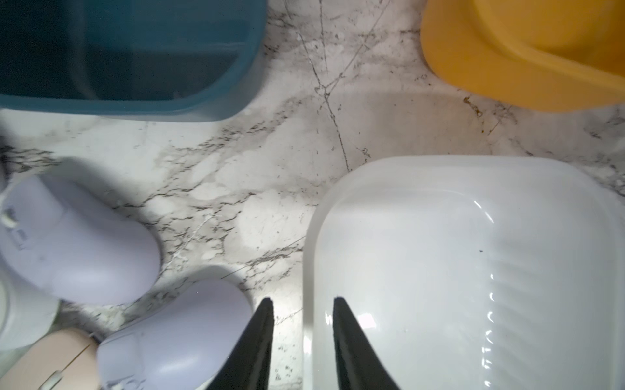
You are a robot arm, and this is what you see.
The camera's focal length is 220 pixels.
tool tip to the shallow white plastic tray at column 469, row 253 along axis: 0.07 meters
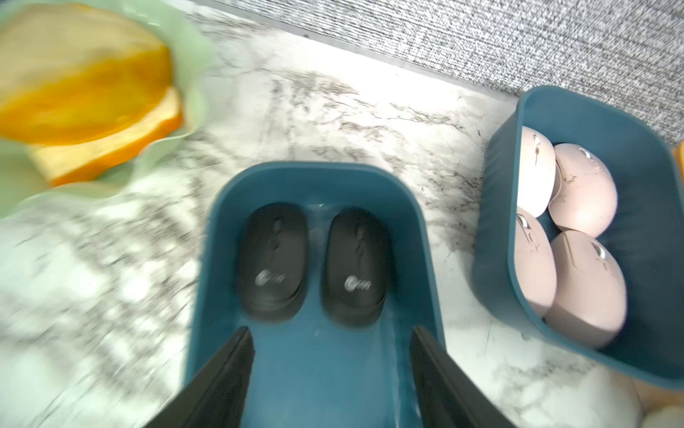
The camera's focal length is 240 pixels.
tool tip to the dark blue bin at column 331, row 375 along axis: 0.06 meters
